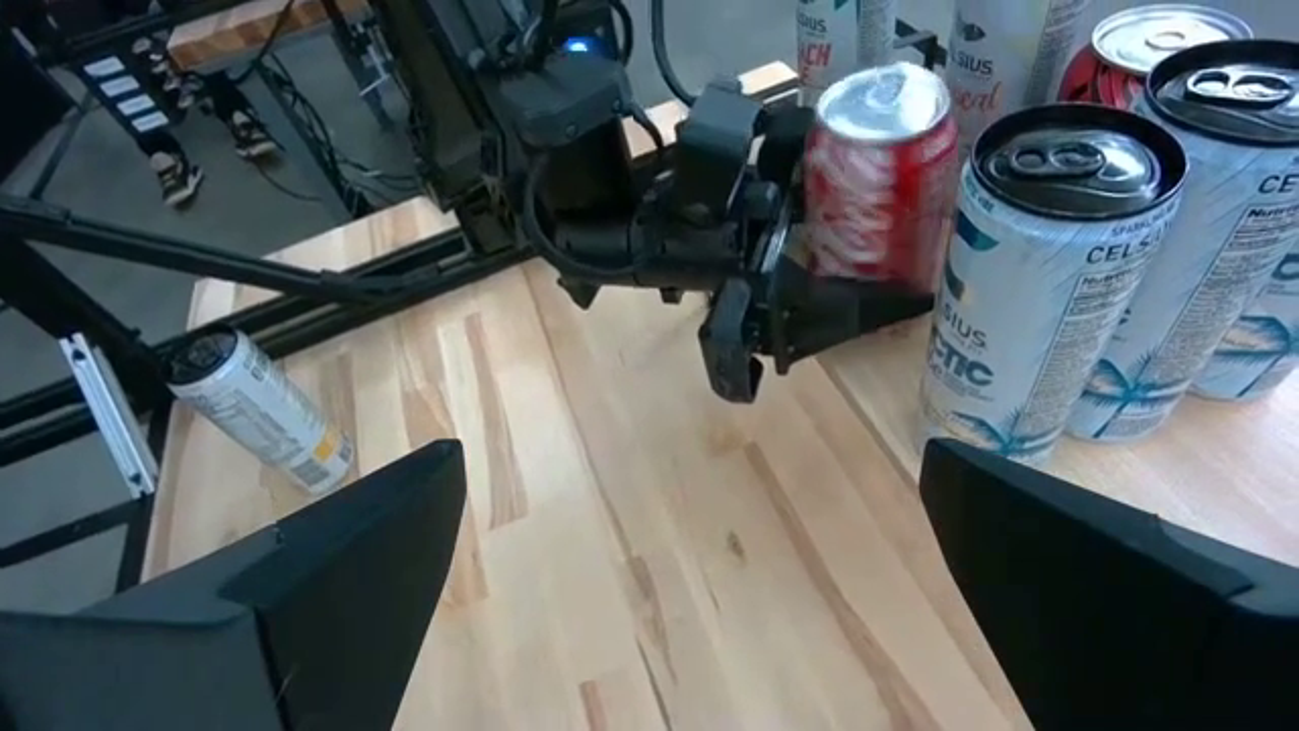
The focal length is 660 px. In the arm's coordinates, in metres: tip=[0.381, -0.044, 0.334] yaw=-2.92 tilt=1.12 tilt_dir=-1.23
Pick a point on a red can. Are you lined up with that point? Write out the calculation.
Red can: pixel (875, 165)
Going straight down, the gripper lands: below the picture
Error right in the picture ≈ 0.067 m
Error up in the picture ≈ 0.176 m
Picture right, in the arm's axes = (cos(yaw), sin(yaw)) = (cos(-2.92), sin(-2.92)) = (-0.976, -0.220)
Picture up, in the arm's axes = (-sin(yaw), cos(yaw)) = (0.220, -0.976)
Move = error right * picture right + error up * picture up = 0.067 * (-0.976, -0.220) + 0.176 * (0.220, -0.976) = (-0.027, -0.187) m
New position = tip + move = (0.381, -0.044) + (-0.027, -0.187) = (0.354, -0.231) m
Length of the move = sqrt((-0.027)^2 + (-0.187)^2) = 0.189 m
Lined up (within 0.02 m)? 0.189 >= 0.02, so no
